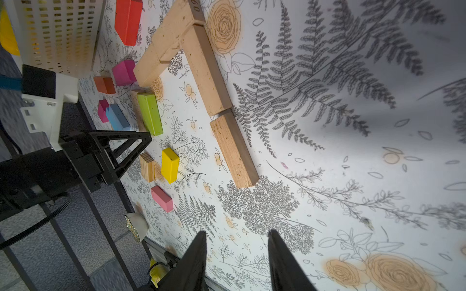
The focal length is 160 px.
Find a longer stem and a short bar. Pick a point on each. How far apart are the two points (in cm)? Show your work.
Longer stem: at (234, 151), depth ≈ 16.9 cm
Short bar: at (166, 43), depth ≈ 17.9 cm
Difference in the image plane ≈ 13.4 cm
Depth difference = 17.9 − 16.9 = 1.0 cm
Total distance = √(difference in the image plane² + depth difference²) = √(13.4² + 1.0²) = 13.4 cm
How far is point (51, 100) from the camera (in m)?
0.195
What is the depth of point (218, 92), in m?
0.159
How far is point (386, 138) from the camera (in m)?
0.104
